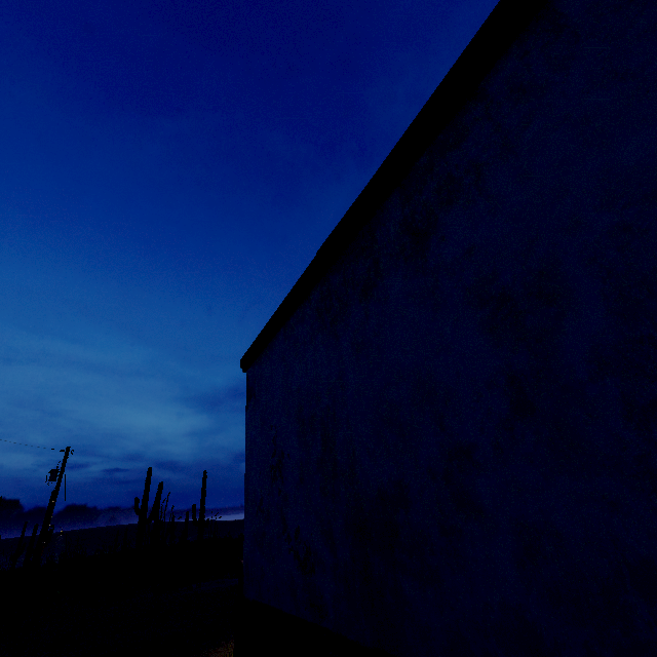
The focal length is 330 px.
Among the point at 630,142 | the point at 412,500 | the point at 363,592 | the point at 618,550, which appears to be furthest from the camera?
the point at 363,592

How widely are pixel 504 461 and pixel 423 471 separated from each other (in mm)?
564

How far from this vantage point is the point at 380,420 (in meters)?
2.50

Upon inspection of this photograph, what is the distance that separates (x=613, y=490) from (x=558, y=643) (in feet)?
2.22

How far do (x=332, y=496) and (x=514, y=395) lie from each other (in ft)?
6.30

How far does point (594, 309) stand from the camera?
1.40 metres

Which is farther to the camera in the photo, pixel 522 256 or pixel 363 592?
pixel 363 592

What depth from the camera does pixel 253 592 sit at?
4.04 m

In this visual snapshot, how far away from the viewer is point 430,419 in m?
2.08

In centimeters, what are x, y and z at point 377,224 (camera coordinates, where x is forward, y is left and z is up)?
(297, -44, 94)

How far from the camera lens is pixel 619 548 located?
1.22 m

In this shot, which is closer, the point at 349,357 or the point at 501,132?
the point at 501,132

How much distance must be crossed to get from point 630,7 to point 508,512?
2.38 m

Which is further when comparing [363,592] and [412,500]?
[363,592]

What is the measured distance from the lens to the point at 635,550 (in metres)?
1.18

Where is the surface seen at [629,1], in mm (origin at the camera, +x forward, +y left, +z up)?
(1479, -1356, 1472)

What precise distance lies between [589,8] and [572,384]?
185 cm

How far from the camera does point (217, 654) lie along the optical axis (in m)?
5.09

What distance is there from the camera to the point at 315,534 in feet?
9.93

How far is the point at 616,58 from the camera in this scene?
149 centimetres

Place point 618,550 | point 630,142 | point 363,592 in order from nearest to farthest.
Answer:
point 618,550
point 630,142
point 363,592

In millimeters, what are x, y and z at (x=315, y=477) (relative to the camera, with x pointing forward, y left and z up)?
(3189, 125, -1450)

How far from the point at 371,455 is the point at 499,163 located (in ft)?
7.04
